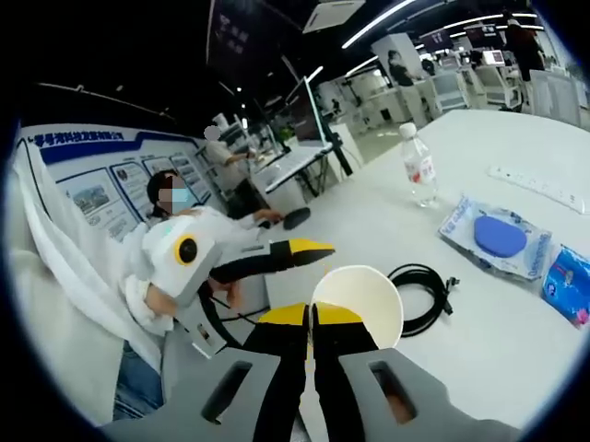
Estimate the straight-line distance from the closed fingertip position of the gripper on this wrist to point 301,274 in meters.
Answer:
0.290

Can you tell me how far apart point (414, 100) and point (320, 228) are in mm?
3564

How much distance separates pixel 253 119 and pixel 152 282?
16.562 feet

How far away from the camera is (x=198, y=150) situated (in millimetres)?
4506

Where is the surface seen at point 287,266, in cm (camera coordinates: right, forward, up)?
(-2.0, 19.8, -5.4)

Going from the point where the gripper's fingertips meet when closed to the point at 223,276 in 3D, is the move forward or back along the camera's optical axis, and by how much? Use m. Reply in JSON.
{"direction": "forward", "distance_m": 0.062}

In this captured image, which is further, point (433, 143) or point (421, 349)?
point (433, 143)

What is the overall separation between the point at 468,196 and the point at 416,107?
3513 mm

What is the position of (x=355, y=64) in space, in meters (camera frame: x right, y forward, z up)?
(1.283, 3.829, 3.890)

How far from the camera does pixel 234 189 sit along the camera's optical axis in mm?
2431

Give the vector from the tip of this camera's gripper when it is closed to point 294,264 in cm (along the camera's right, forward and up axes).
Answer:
(-2.3, 7.1, 0.3)

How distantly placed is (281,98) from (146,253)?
5.401 m

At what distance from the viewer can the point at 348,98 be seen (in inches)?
173.98

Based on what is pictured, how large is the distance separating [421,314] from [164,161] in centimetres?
380.9

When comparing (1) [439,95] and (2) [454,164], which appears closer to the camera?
(2) [454,164]

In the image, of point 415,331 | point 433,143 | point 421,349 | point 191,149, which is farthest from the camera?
point 191,149

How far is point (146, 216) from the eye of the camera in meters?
1.627

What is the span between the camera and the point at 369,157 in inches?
114.98

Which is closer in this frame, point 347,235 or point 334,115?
point 347,235

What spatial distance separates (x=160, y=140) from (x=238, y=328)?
4046 millimetres

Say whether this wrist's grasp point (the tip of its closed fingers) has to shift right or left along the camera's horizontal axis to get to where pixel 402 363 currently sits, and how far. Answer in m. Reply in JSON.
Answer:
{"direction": "right", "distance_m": 0.021}

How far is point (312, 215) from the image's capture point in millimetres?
611

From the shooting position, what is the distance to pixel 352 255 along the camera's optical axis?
377mm

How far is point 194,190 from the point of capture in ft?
11.266

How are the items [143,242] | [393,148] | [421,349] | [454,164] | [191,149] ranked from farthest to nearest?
[191,149]
[393,148]
[454,164]
[421,349]
[143,242]

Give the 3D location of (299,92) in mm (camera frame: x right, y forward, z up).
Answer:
(-24, 603, 441)

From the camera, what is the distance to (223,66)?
2.251 ft
